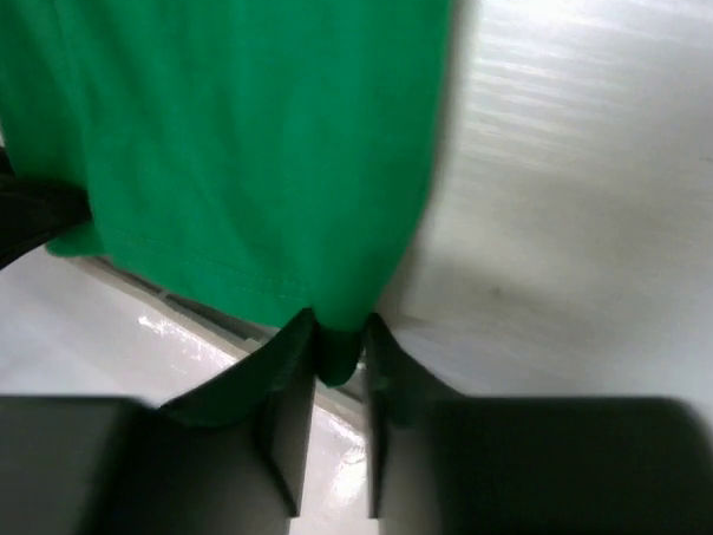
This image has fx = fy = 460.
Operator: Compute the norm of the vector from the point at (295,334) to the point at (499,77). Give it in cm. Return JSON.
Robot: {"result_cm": 8.0}
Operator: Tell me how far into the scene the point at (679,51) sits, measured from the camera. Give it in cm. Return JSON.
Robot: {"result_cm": 8.0}
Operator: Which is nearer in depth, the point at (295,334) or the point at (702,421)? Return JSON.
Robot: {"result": "point at (702,421)"}
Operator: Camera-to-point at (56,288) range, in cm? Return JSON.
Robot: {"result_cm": 26.7}
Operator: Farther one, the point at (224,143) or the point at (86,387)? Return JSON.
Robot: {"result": "point at (86,387)"}
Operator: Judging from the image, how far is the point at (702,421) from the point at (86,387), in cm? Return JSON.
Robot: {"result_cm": 36.8}
